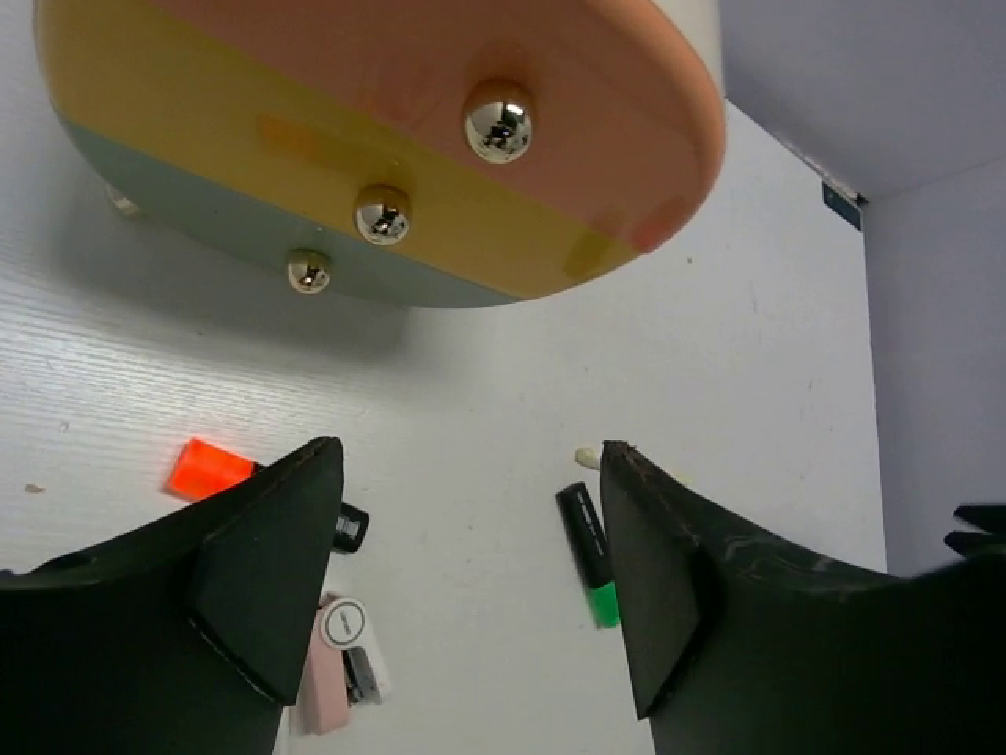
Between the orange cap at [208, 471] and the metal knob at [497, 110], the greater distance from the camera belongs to the orange cap.
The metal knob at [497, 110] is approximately 1.9 cm in width.
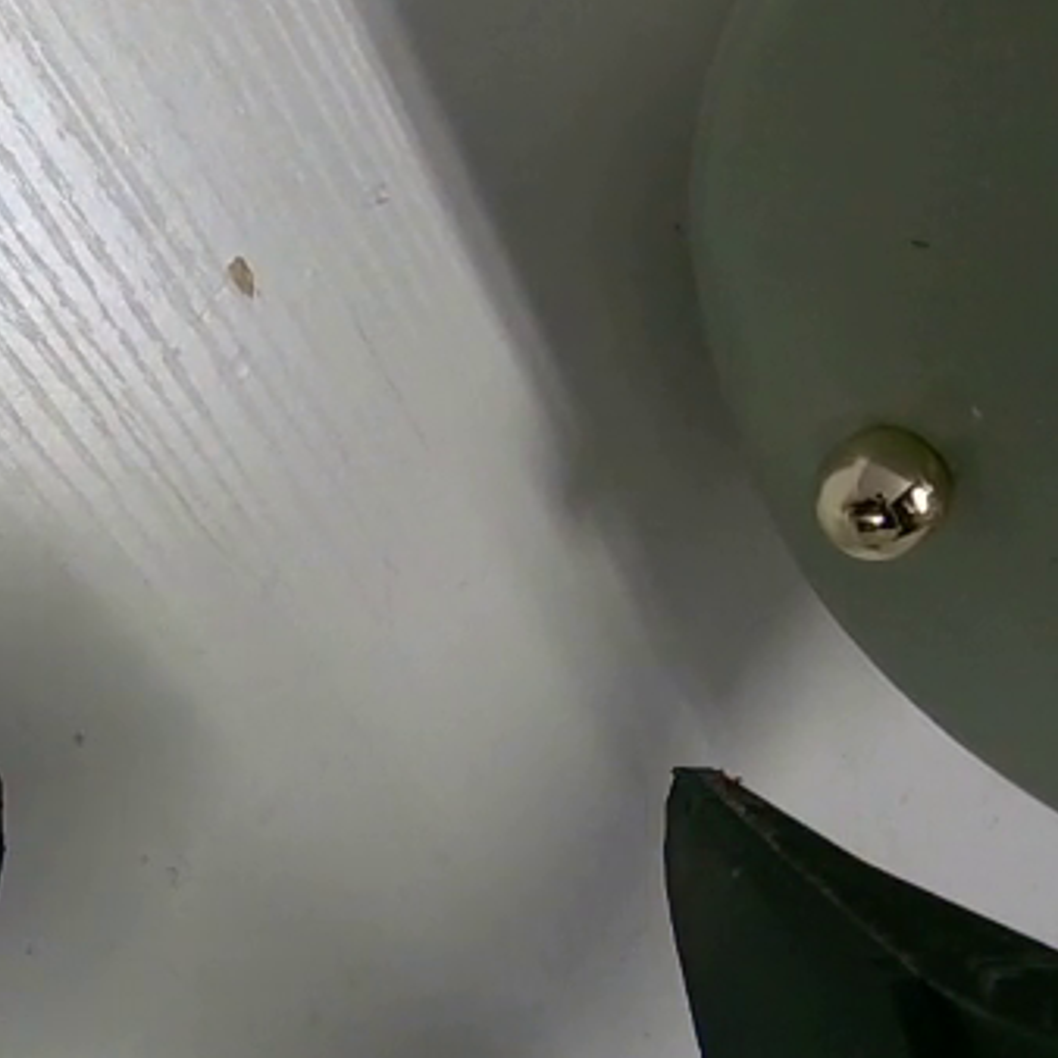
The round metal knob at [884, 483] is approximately 2.2 cm in width.
